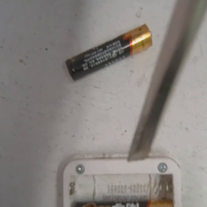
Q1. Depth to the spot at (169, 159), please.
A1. approx. 4.0 inches

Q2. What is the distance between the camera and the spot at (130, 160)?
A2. approx. 4.2 inches

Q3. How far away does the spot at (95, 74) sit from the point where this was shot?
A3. approx. 4.6 inches

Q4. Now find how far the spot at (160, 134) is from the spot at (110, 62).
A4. approx. 1.6 inches

